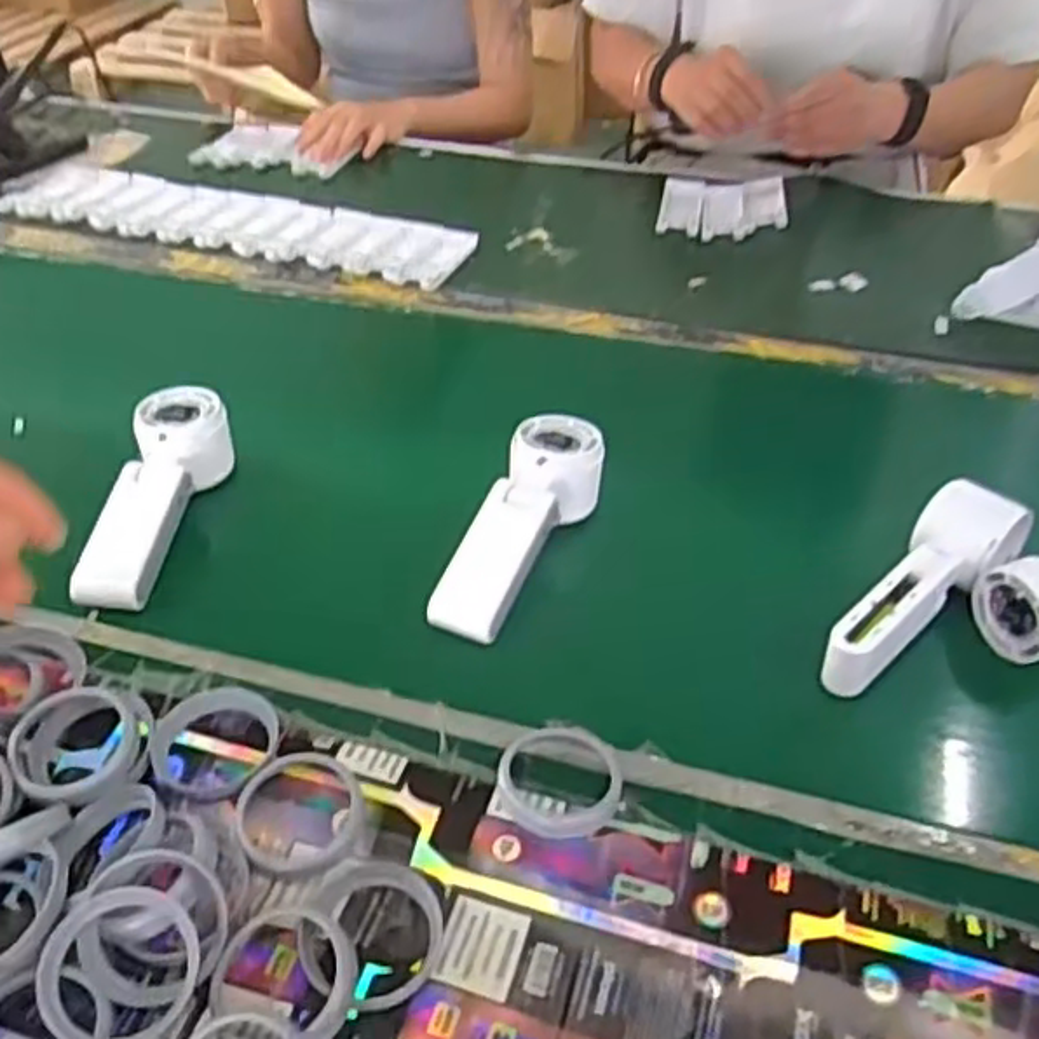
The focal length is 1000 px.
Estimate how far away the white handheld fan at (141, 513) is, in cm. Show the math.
Endpoints: (201, 385), (114, 610)
Actual size ≈ 15.3 cm
Size in pixels = √((201 − 114)² + (610 − 385)²) = 241 px
Distance from the camera = focal length × actual size ÷ size in pixels = 1000 × 15.3 ÷ 241 = 63.5 cm
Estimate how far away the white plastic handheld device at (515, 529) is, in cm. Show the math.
Endpoints: (582, 417), (468, 640)
Actual size ≈ 15.3 cm
Size in pixels = √((582 − 468)² + (640 − 417)²) = 250 px
Distance from the camera = focal length × actual size ÷ size in pixels = 1000 × 15.3 ÷ 250 = 61.2 cm
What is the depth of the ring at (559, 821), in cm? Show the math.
Endpoints: (495, 783), (623, 783)
Actual size ≈ 6.2 cm
Size in pixels = 623 − 495 = 128 px
Distance from the camera = focal length × actual size ÷ size in pixels = 1000 × 6.2 ÷ 128 = 48.4 cm
